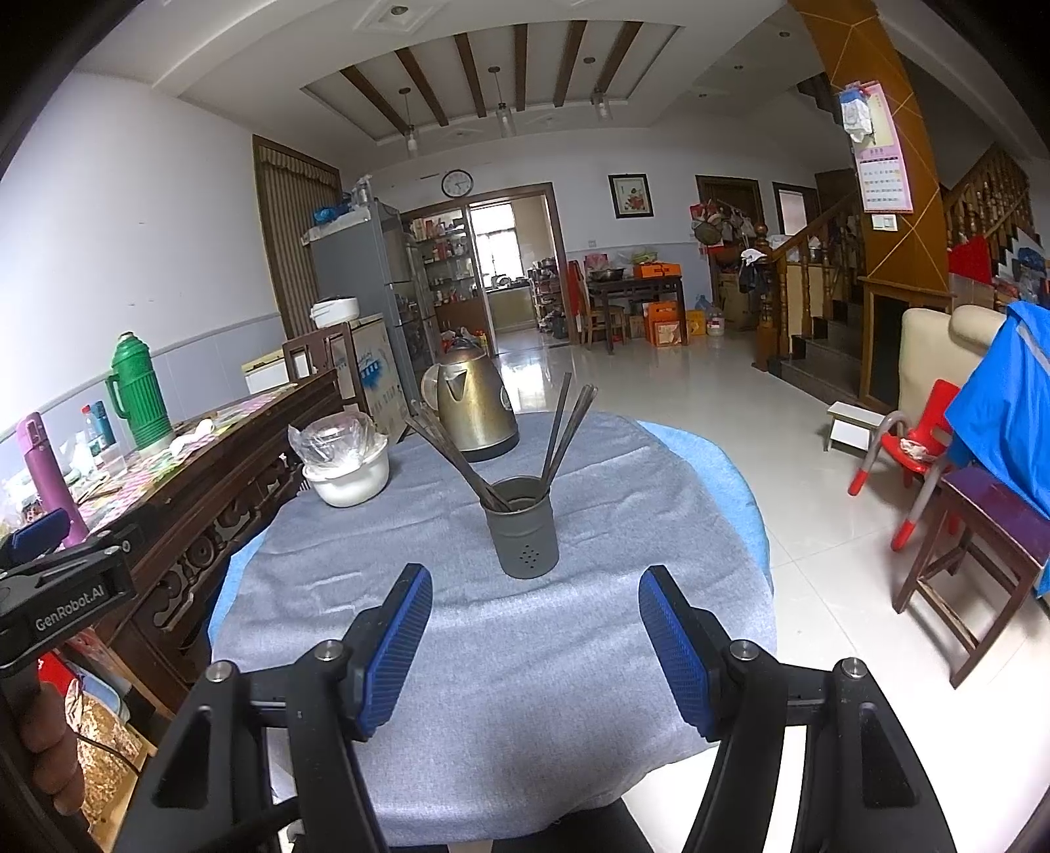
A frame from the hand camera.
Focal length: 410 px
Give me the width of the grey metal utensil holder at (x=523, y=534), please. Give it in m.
0.071 meters
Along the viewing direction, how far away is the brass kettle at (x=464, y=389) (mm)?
725 millimeters
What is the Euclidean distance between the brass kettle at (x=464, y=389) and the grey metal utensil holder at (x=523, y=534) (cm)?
37.8 centimeters
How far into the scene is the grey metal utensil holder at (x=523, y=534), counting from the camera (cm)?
43.3 centimeters
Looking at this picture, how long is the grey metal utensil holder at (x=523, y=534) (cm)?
12.1 centimeters
